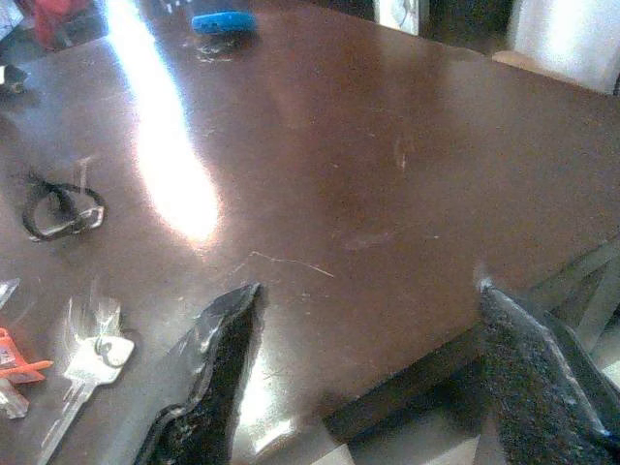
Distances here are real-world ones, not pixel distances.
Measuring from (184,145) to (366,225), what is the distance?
181 millimetres

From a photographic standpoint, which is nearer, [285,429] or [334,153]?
[285,429]

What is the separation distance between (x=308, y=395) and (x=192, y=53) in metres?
0.476

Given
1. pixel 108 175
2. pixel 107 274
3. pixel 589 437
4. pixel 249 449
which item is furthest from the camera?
pixel 108 175

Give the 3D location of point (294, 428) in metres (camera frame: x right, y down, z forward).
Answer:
(-0.006, 0.070, 0.139)

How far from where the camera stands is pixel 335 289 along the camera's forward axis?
0.176 metres

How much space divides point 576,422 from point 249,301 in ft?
0.233

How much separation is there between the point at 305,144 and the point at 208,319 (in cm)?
19.9

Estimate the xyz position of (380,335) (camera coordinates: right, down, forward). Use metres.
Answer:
(0.027, 0.041, 0.156)

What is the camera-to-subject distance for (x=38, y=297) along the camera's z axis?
0.692 feet

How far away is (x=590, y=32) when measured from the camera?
2.848 feet

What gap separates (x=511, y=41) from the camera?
0.991 meters

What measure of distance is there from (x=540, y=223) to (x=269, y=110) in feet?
0.742

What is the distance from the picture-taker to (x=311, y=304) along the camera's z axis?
0.172 m

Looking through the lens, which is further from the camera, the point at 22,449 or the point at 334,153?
the point at 334,153

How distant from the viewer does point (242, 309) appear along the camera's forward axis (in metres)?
0.095

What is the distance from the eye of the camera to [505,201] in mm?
191

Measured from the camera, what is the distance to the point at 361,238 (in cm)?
19.5

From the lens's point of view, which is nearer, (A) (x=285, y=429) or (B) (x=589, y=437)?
(B) (x=589, y=437)

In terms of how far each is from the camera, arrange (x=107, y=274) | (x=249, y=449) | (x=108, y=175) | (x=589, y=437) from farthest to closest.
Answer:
(x=108, y=175)
(x=107, y=274)
(x=249, y=449)
(x=589, y=437)

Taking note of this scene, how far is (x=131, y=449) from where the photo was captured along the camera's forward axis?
0.062 m

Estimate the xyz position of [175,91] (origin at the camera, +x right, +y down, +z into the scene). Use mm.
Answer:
(-144, -146, 409)

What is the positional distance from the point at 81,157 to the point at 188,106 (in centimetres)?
10.5
